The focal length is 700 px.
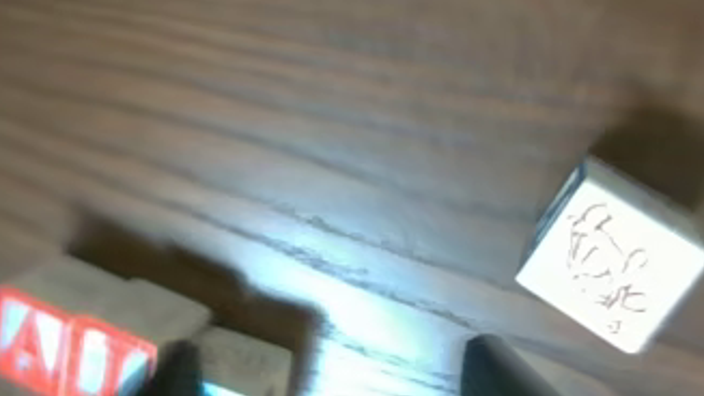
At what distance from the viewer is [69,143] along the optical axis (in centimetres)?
22.9

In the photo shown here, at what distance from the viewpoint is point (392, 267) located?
20.4 centimetres

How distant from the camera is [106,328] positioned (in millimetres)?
204

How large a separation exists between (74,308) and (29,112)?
0.231ft

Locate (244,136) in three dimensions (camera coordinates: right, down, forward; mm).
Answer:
(-32, -19, 209)

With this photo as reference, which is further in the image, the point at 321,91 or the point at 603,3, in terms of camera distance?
the point at 321,91

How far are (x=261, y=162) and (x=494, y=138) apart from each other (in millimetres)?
69

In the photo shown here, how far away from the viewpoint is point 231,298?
0.732 ft

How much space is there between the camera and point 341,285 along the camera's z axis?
0.210 metres

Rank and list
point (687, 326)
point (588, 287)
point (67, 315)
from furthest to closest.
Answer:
point (67, 315) → point (687, 326) → point (588, 287)

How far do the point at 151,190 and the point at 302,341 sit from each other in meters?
0.067

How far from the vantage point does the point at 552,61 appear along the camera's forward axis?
178 millimetres

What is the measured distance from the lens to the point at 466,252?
19.7 centimetres

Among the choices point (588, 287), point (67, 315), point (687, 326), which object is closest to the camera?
point (588, 287)

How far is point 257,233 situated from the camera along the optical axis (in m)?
0.215

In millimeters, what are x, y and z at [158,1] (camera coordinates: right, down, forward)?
(-59, -60, 207)

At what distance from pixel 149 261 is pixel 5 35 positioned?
91 millimetres

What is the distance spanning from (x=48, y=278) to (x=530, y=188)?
15.2 cm

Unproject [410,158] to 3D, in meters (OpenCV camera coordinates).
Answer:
(0.016, -0.011, 0.195)

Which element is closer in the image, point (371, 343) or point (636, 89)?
point (636, 89)

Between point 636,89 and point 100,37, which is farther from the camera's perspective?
point 100,37

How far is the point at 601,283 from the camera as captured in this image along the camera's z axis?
0.517 feet
